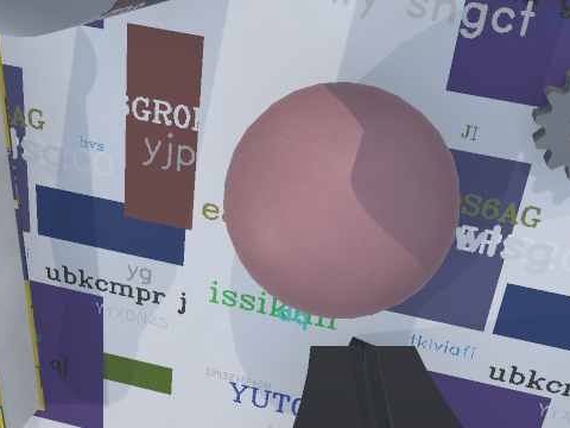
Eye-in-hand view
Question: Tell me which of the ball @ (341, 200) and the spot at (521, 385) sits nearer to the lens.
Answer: The ball @ (341, 200).

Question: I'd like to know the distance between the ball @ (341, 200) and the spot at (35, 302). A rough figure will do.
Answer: 170 millimetres.

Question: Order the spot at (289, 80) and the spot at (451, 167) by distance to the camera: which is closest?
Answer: The spot at (451, 167).

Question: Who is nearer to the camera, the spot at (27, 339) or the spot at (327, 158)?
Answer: The spot at (327, 158).

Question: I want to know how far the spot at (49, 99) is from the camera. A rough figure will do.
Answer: 240 millimetres.

